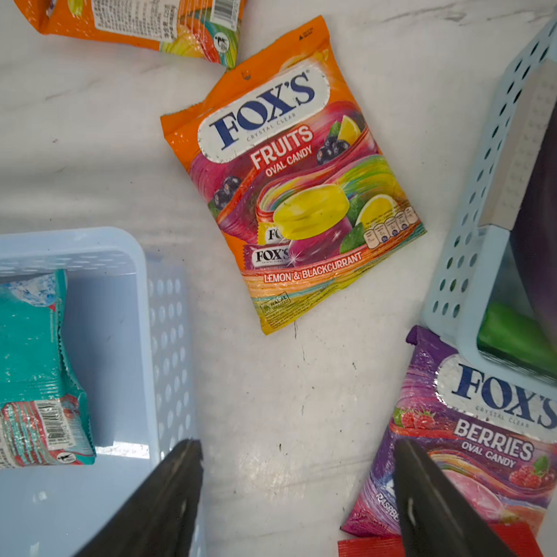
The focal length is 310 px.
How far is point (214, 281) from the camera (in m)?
0.236
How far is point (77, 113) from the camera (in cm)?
23.6
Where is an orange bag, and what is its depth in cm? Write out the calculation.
Location: (186, 28)
Endpoints: (43, 34), (239, 34)
Size in pixels = 239 - 43 = 196 px
Real size ≈ 14.1 cm
Depth = focal length * real size / size in pixels = 310 * 14.1 / 196 = 22.3 cm
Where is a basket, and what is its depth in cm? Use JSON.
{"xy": [35, 511], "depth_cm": 23.4}
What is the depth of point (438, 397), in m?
0.210
